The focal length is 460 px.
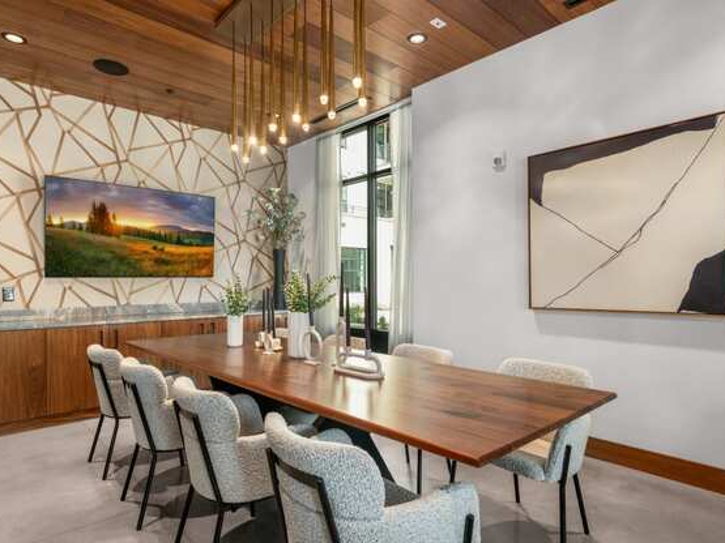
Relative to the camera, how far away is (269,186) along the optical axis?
6.40 m

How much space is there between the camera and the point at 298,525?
1372mm

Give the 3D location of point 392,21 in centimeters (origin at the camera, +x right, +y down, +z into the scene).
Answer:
(22, -185, 343)

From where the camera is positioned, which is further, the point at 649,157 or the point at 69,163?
the point at 69,163

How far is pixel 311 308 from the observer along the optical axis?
8.92 ft

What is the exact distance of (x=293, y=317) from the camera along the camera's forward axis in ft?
8.91

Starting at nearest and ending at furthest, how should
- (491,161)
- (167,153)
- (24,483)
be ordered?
(24,483)
(491,161)
(167,153)

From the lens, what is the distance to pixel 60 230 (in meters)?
4.45

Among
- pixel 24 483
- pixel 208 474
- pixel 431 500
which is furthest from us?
pixel 24 483

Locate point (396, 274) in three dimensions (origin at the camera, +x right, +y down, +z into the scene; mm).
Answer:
(353, 35, 4910)

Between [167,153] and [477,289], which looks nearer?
[477,289]

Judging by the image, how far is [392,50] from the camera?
12.6ft

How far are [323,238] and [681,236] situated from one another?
3.97m

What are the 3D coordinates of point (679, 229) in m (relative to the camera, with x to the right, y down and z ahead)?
(1.98, -0.26, 2.97)

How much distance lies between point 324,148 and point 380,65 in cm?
201

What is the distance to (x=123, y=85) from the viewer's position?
4.39 meters

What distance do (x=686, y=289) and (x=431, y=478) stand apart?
1.98m

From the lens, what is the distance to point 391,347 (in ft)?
16.1

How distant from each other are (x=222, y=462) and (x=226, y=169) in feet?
15.4

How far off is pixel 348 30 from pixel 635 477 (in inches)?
146

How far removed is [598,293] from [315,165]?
3987mm

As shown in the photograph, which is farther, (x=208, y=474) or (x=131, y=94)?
(x=131, y=94)

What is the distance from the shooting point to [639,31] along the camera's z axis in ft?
10.4
